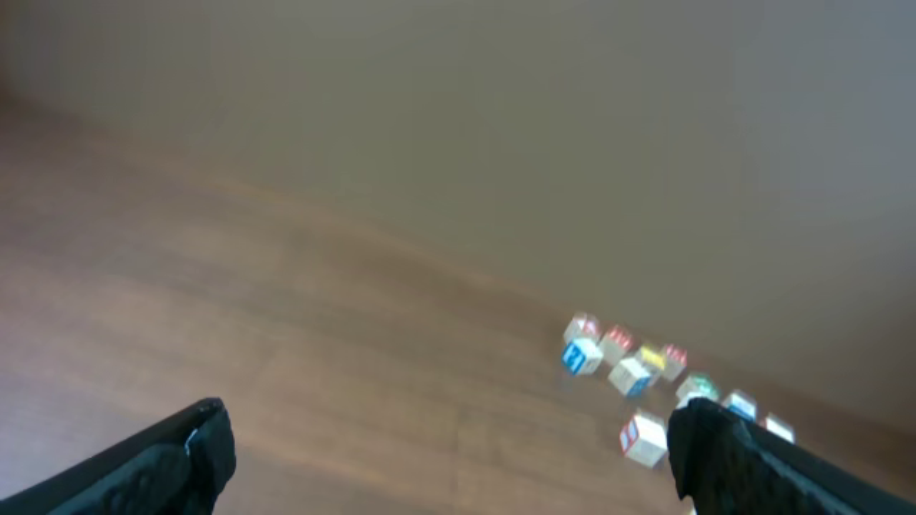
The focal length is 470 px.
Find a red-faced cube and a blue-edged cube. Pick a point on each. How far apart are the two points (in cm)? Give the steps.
Red-faced cube: pixel (583, 328), depth ≈ 57.0 cm
Blue-edged cube: pixel (583, 356), depth ≈ 52.1 cm
Offset across the image ≈ 2.8 cm
Depth offset = 57.0 - 52.1 = 4.9 cm
Total distance = sqrt(offset across the image^2 + depth offset^2) = sqrt(2.8^2 + 4.9^2) = 5.6 cm
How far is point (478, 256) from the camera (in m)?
0.656
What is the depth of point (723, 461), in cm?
8.1
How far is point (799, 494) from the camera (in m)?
0.063
